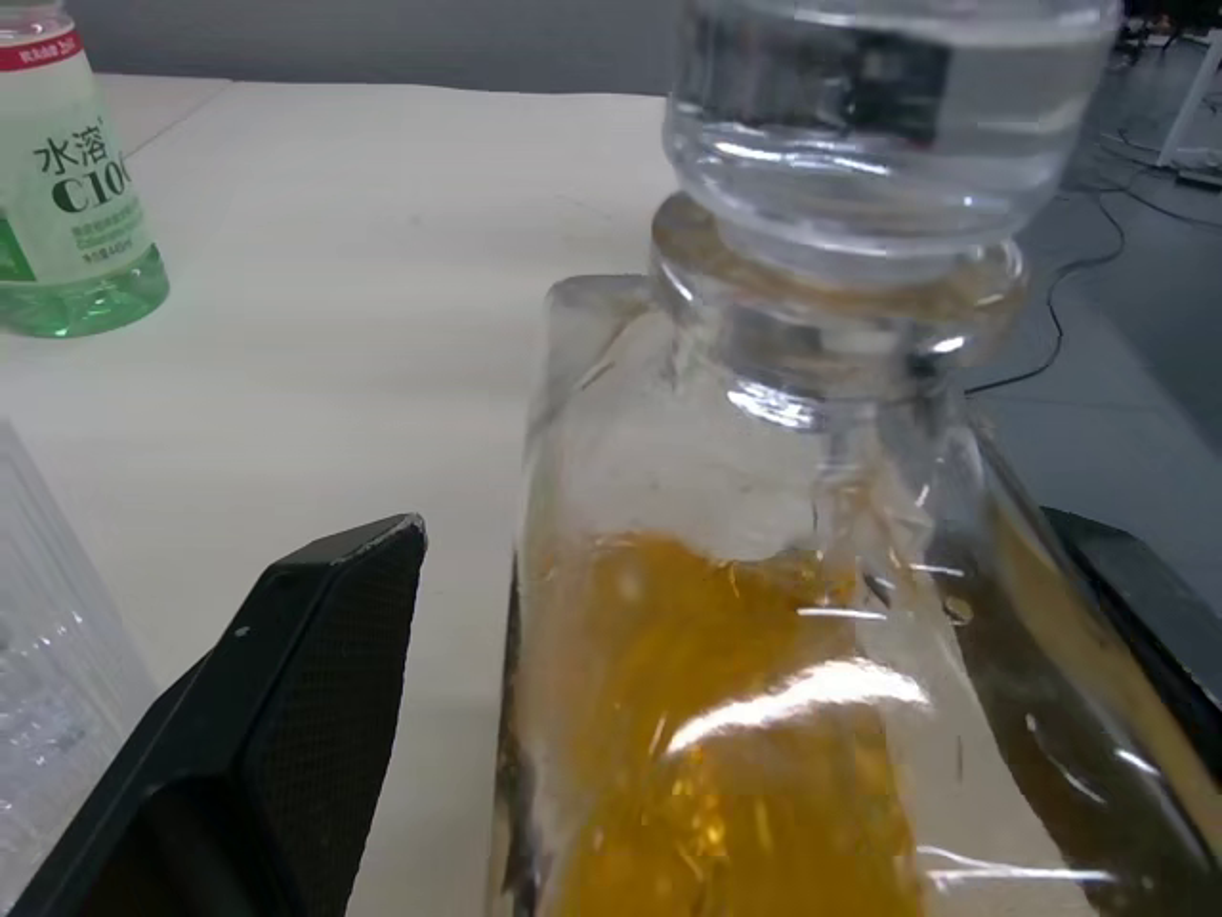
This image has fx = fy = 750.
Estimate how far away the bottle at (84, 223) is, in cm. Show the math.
Actual size ≈ 10.2 cm
Edge pixels: (84, 56), (84, 333)
Size in the image = 333 − 56 = 277 px
Depth = focal length × actual size / size in the image = 750 × 10.2 / 277 = 27.6 cm
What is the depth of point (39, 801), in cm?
13.0
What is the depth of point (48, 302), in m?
0.284
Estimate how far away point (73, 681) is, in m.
0.131
